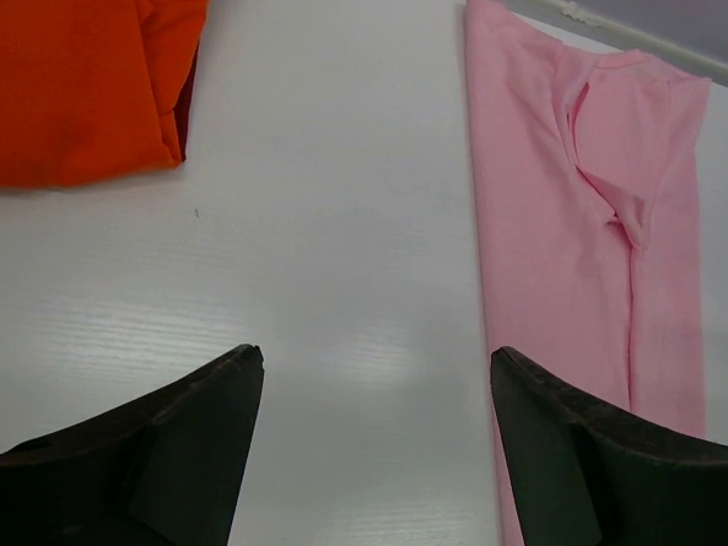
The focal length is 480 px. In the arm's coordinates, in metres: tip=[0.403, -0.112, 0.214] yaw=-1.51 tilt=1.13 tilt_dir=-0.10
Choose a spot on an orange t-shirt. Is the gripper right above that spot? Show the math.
Orange t-shirt: at (96, 73)
Going straight down, the gripper lands at: (296, 381)
Offset right in the picture ≈ -0.131 m
Offset up in the picture ≈ 0.175 m
Picture right, in the arm's axes = (cos(yaw), sin(yaw)) = (cos(-1.51), sin(-1.51)) = (0.061, -0.998)
Picture up, in the arm's axes = (-sin(yaw), cos(yaw)) = (0.998, 0.061)
Move = offset right * picture right + offset up * picture up = -0.131 * (0.061, -0.998) + 0.175 * (0.998, 0.061) = (0.167, 0.141) m
Target = tip + move = (0.403, -0.112) + (0.167, 0.141) = (0.570, 0.029) m
Length of the move = sqrt(0.167^2 + 0.141^2) = 0.219 m
Lined up (within 0.02 m)? 0.219 >= 0.02, so no
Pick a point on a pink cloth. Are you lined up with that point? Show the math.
Pink cloth: at (584, 135)
Going straight down, the gripper lands at: (296, 381)
Offset right in the picture ≈ 0.252 m
Offset up in the picture ≈ 0.228 m
Picture right, in the arm's axes = (cos(yaw), sin(yaw)) = (cos(-1.51), sin(-1.51)) = (0.061, -0.998)
Picture up, in the arm's axes = (-sin(yaw), cos(yaw)) = (0.998, 0.061)
Move = offset right * picture right + offset up * picture up = 0.252 * (0.061, -0.998) + 0.228 * (0.998, 0.061) = (0.243, -0.238) m
Target = tip + move = (0.403, -0.112) + (0.243, -0.238) = (0.646, -0.350) m
Length of the move = sqrt(0.243^2 + (-0.238)^2) = 0.340 m
Lined up (within 0.02 m)? 0.340 >= 0.02, so no
